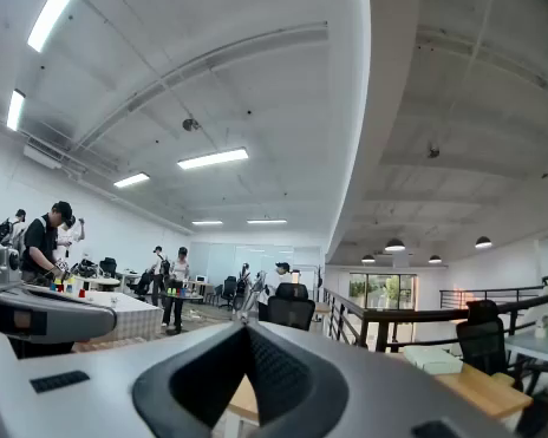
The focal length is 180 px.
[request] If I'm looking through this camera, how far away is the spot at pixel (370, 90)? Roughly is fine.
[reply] 80 cm
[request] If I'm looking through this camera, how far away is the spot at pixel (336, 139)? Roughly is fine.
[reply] 307 cm
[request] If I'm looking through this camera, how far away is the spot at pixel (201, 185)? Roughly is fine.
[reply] 488 cm
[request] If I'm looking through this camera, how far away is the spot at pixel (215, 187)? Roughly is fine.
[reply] 493 cm
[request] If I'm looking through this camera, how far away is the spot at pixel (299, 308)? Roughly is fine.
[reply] 176 cm
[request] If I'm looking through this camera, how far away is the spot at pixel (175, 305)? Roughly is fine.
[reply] 276 cm
